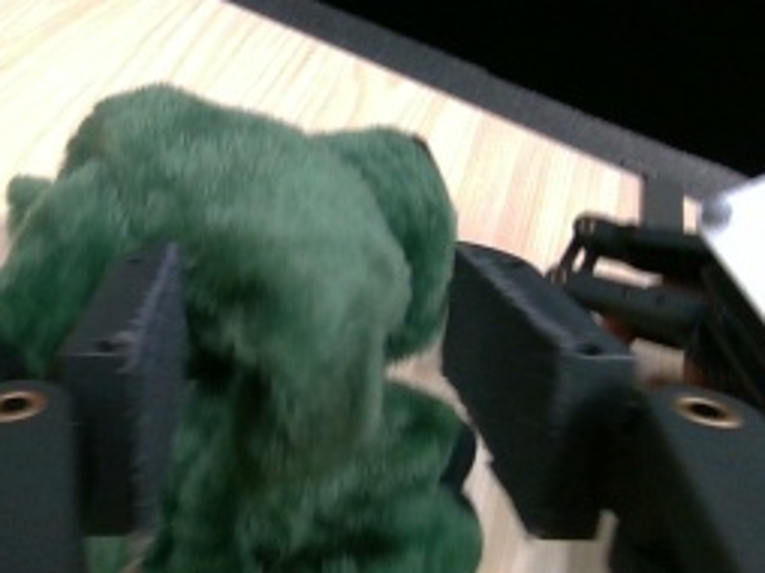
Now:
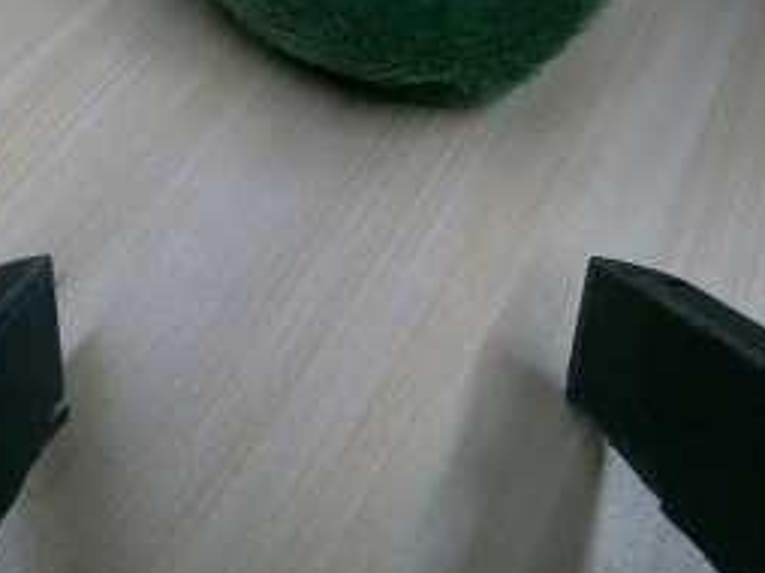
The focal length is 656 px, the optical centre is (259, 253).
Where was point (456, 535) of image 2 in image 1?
out of view
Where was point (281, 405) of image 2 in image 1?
out of view
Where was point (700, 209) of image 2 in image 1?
out of view
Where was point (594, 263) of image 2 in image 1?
on the gripper
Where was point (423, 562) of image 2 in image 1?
out of view
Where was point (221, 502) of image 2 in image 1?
out of view
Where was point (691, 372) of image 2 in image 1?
on the gripper
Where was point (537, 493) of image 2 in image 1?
out of view
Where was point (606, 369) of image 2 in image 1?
on the gripper
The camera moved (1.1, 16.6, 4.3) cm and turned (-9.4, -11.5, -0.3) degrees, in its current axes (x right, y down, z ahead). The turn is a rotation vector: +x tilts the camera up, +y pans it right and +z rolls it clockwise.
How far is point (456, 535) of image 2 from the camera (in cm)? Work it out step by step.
In image 1: out of view, so can't triangulate
Depth ≈ 9.3 cm
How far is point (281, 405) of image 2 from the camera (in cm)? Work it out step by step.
In image 1: out of view, so can't triangulate
Depth ≈ 10.2 cm
